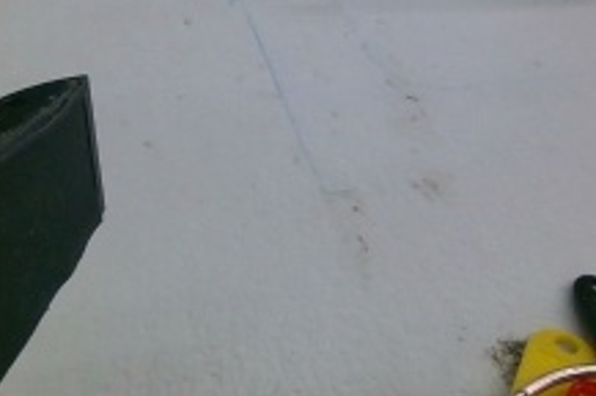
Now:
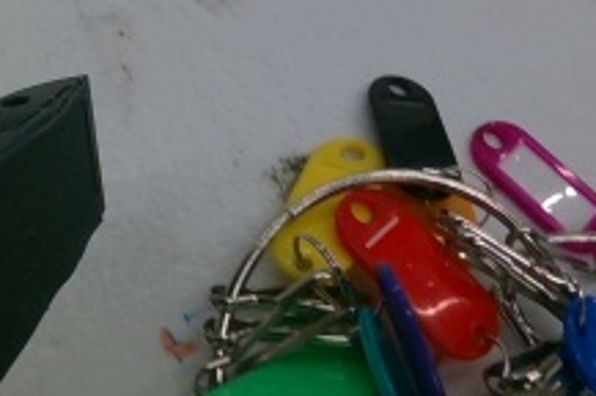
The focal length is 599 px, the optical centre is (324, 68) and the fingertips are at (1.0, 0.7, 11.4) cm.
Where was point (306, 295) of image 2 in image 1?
out of view
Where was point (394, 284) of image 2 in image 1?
out of view
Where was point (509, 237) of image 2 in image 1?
out of view
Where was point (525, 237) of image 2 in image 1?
out of view
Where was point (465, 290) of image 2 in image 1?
out of view
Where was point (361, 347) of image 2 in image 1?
out of view
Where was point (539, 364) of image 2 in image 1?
out of view
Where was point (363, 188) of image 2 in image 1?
[585, 380]
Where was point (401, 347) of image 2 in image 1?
out of view
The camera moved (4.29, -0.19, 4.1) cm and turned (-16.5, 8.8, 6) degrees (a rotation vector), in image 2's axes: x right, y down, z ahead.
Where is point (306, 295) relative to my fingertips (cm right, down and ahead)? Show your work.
In image 1: out of view, so can't triangulate
Depth ≈ 13.8 cm
Right of the camera = (x − centre x) × depth / focal length = (306 − 324) × 13.8 / 599 = -0.4 cm
Down from the camera = (y − centre y) × depth / focal length = (295 − 68) × 13.8 / 599 = 5.2 cm
From the fingertips = (right, down, depth) − fingertips = (-0.4, 5.2, 13.8) − (1.0, 0.7, 11.4) = (-1.4, 4.5, 2.4) cm
If I closed now, would that point be between the fingertips? no
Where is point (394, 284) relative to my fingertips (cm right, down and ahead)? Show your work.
In image 1: out of view, so can't triangulate
Depth ≈ 13.4 cm
Right of the camera = (x − centre x) × depth / focal length = (394 − 324) × 13.4 / 599 = 1.6 cm
Down from the camera = (y − centre y) × depth / focal length = (284 − 68) × 13.4 / 599 = 4.8 cm
From the fingertips = (right, down, depth) − fingertips = (1.6, 4.8, 13.4) − (1.0, 0.7, 11.4) = (0.6, 4.1, 2.0) cm
If I closed now, would that point be between the fingertips? no
